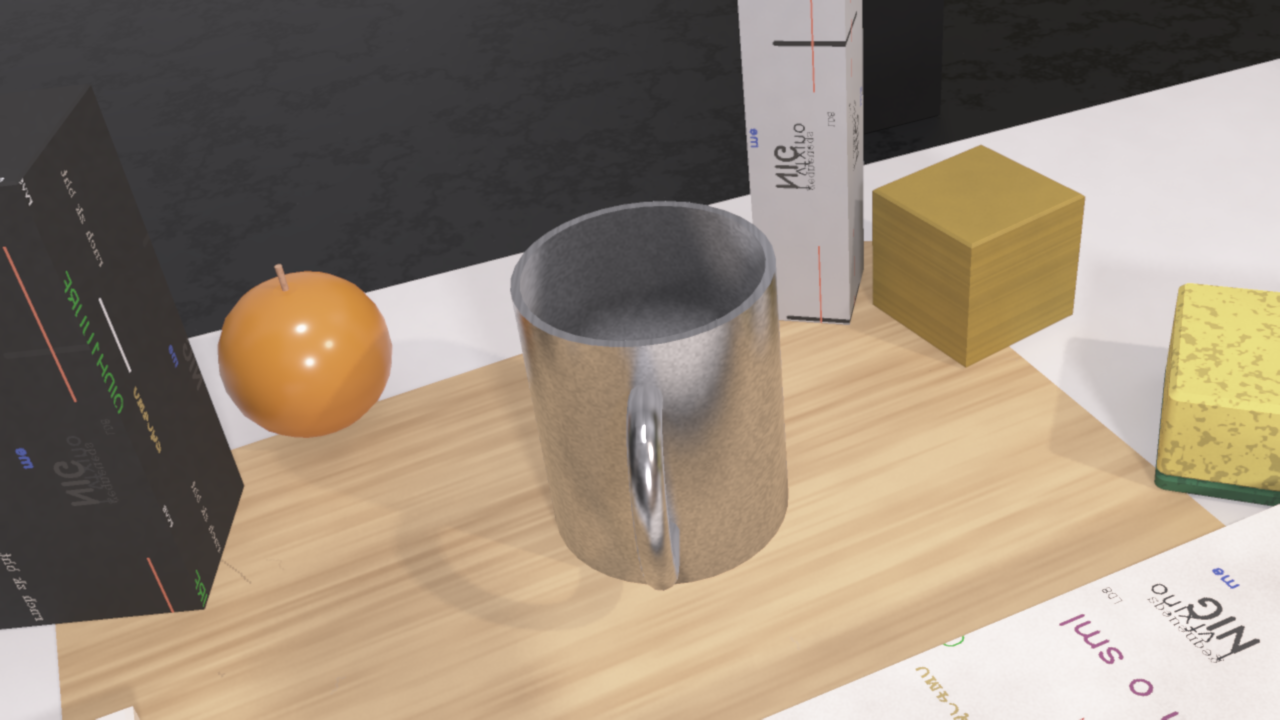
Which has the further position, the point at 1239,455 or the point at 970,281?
the point at 970,281

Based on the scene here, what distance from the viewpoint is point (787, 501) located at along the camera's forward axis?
447 mm

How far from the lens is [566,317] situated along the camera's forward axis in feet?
1.449

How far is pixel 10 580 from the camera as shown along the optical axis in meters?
0.427

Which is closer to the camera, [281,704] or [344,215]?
[281,704]

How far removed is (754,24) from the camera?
1.518 feet

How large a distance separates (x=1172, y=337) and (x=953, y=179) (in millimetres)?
103

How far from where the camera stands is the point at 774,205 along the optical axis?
1.656 feet

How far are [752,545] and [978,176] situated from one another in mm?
178

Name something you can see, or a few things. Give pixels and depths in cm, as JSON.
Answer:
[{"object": "mug", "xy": [654, 380], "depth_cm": 37.6}]

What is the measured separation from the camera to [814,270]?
1.699ft

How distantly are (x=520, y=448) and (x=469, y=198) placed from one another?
152.3 cm

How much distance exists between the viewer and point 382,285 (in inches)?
70.80

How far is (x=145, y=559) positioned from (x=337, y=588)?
2.44 inches

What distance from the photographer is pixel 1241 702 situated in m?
0.341

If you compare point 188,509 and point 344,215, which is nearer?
point 188,509

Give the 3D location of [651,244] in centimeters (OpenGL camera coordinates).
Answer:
(0.4, 3.9, -44.0)

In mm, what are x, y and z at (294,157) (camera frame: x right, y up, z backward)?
(-568, 333, -2151)
